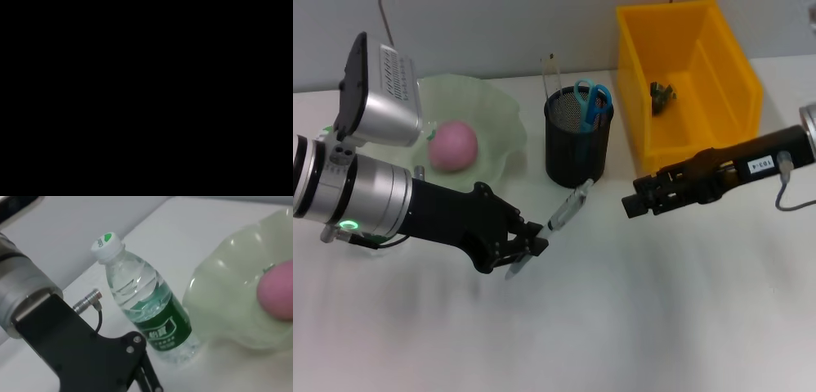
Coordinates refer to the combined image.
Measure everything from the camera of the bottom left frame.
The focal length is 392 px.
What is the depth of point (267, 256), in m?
0.50
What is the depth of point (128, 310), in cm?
43.5
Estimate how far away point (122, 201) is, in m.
0.85
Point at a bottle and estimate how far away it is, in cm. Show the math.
Position in the image: (144, 304)
Edge pixels: (100, 236), (190, 358)
Size in pixels = √((190 − 100)² + (358 − 236)²) = 152 px
Physical size ≈ 18.1 cm
Distance from the camera = focal length × physical size ÷ size in pixels = 392 × 18.1 ÷ 152 = 46.7 cm
